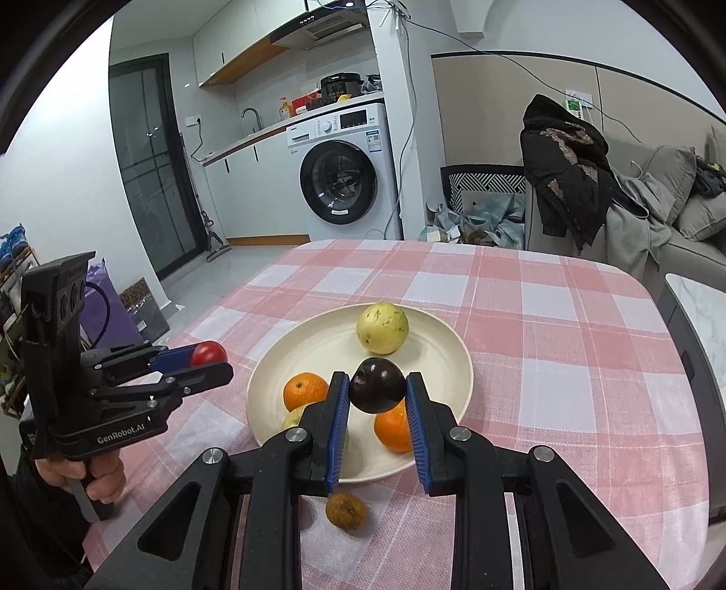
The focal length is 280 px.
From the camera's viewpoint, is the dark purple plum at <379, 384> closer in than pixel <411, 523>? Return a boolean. true
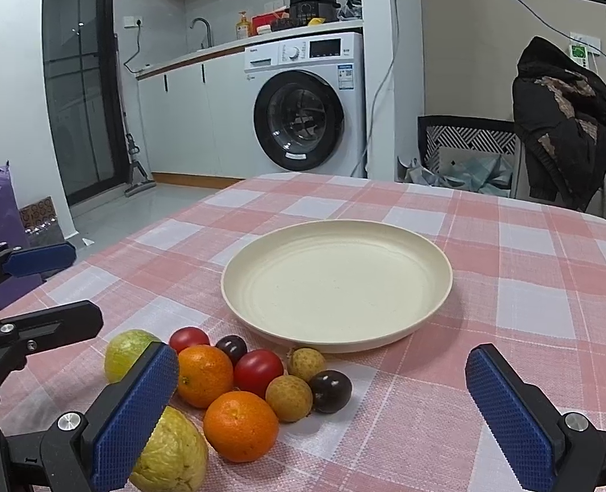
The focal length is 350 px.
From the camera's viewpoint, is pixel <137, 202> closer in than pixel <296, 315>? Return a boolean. false
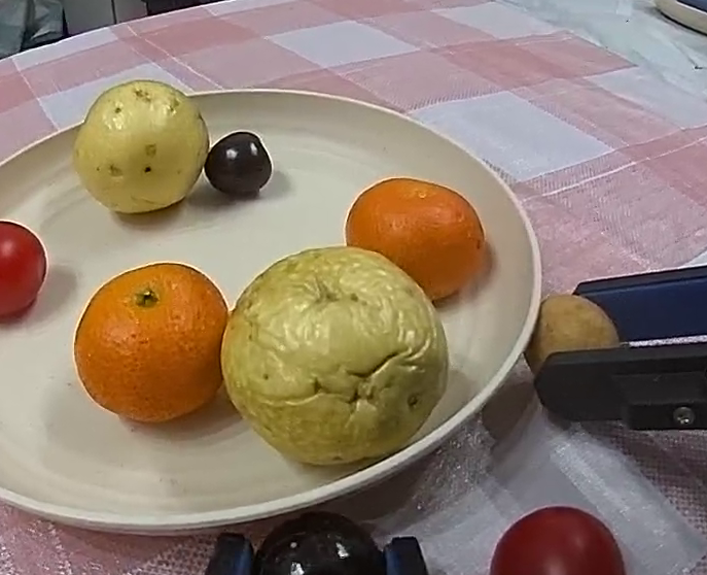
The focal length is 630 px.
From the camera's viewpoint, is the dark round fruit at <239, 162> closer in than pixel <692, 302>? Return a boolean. false
